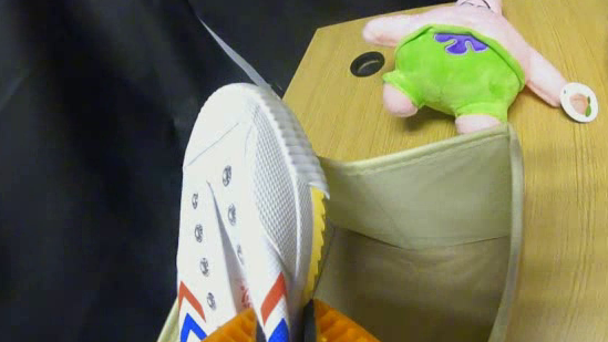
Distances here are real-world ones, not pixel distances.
Q1. need distance the spot at pixel x=598, y=155 to the spot at pixel x=150, y=223
Round it.
A1. 89 cm

Q2. What's the range from the camera to the spot at pixel x=202, y=51? Round it.
A2. 92 cm

Q3. What distance is the spot at pixel x=150, y=223 from the camera at? Round it.
A3. 83 cm

Q4. please estimate depth for the spot at pixel x=501, y=50
Round it.
A4. 31 cm

Q5. How far does the spot at pixel x=567, y=263 lie from the point of view of this shot? Round it.
A5. 25 cm

Q6. Could you estimate how far the spot at pixel x=91, y=288 is from the camera? Round it.
A6. 69 cm

